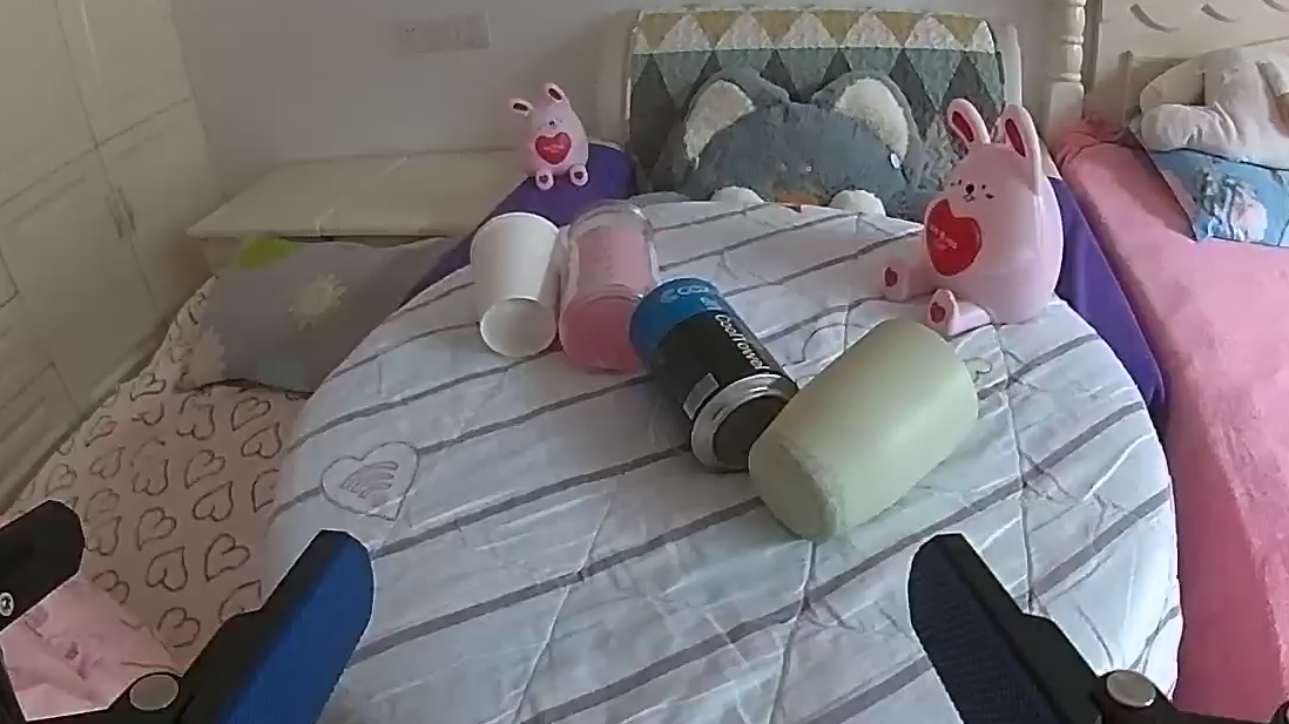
x, y, z in mm of the pink jar relative to the camera (x right, y down, z forward)?

(-19, -70, 493)

Give the 3D coordinates of the pink rabbit toy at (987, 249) relative to the camera origin, in mm, with the axis convention x right, y down, z forward.

(237, -66, 446)

